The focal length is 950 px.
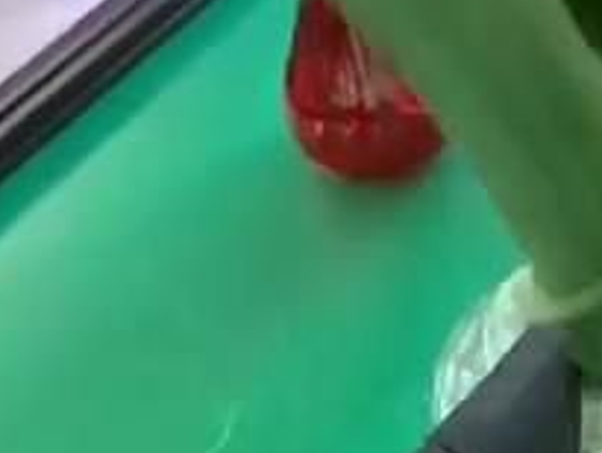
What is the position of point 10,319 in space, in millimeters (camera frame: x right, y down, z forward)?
(-99, 32, 360)

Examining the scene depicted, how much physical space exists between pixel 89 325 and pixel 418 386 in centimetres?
12.1

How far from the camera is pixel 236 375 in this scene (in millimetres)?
317

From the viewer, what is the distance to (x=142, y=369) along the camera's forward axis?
12.98 inches

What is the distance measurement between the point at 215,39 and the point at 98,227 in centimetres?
11.0

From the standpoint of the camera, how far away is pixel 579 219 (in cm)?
8.3

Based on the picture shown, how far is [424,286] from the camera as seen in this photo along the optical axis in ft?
1.049

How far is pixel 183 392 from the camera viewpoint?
12.54 inches

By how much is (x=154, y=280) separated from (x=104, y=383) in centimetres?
4.2

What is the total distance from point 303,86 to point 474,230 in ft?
0.260

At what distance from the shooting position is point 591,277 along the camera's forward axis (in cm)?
8.8

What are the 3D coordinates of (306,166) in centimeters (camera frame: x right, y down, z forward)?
(0.4, -2.3, 37.4)

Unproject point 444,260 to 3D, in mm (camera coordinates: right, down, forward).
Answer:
(50, 12, 325)

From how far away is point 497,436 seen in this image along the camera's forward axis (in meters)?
0.074

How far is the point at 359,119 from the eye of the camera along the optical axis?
13.28 inches

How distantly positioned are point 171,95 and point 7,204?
7.8cm

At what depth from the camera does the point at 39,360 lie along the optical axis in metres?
0.344

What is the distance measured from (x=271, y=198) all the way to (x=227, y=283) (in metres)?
0.041
